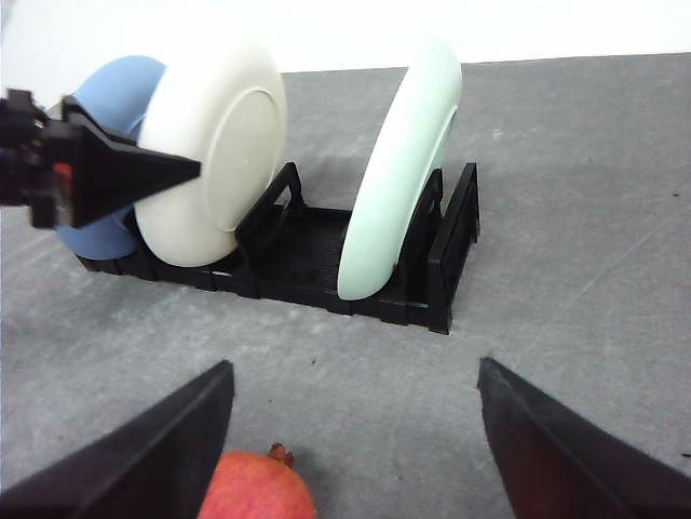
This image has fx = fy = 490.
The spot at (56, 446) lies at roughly fifteen inches from the camera.
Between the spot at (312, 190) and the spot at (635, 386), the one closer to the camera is the spot at (635, 386).
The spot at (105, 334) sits eighteen inches from the camera.
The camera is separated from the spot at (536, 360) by thirteen inches.
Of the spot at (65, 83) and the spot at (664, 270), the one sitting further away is the spot at (65, 83).
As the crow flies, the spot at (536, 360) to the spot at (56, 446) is fourteen inches.
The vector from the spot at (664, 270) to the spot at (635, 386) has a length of four inches.
